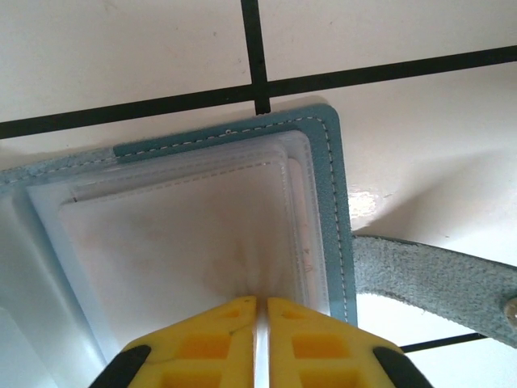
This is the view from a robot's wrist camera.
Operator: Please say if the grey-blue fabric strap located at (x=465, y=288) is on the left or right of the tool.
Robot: right
